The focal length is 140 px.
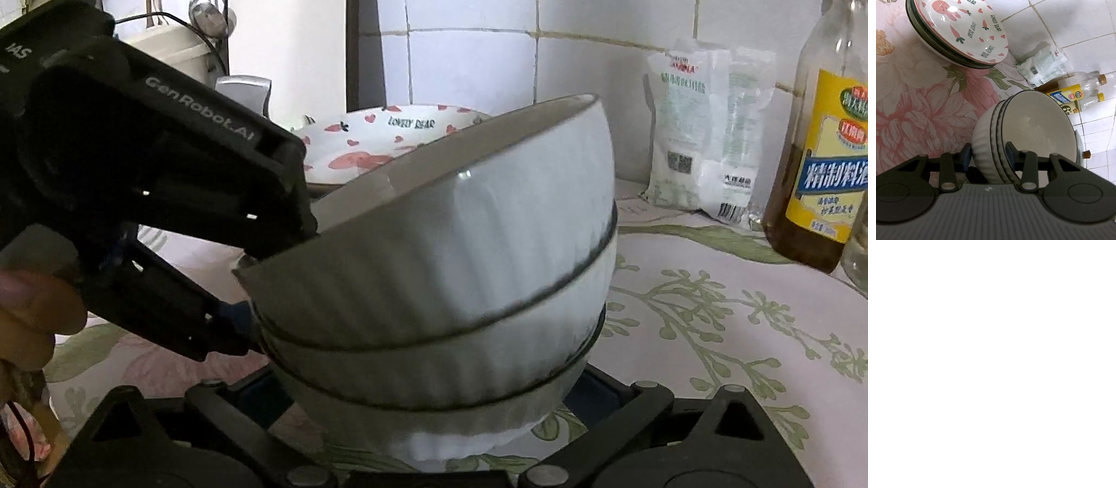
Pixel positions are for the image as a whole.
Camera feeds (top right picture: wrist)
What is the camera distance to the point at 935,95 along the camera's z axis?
158mm

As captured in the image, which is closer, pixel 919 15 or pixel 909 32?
pixel 919 15

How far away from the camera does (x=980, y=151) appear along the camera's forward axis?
0.411 feet

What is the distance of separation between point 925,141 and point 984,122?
0.069 meters

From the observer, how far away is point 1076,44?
303 millimetres

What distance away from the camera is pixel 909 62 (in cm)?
13.3

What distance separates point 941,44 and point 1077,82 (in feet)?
1.346

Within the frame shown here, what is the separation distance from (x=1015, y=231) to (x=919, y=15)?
0.600 ft

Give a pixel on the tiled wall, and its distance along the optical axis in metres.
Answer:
(1078, 22), 0.243 metres

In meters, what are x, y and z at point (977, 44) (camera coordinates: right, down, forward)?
(-0.030, -0.128, 0.208)

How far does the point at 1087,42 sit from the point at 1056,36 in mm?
99

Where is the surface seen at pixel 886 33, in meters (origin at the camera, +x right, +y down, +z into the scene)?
(-0.135, -0.107, 0.104)

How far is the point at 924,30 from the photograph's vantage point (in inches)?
4.31

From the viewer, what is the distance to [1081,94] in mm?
386

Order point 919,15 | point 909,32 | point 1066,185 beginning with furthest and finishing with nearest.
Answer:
point 909,32, point 919,15, point 1066,185

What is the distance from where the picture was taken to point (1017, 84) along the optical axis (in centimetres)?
35.4

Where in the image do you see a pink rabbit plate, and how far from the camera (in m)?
[964,27], 0.189 m

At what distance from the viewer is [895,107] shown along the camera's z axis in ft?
0.379

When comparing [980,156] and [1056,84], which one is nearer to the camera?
[980,156]
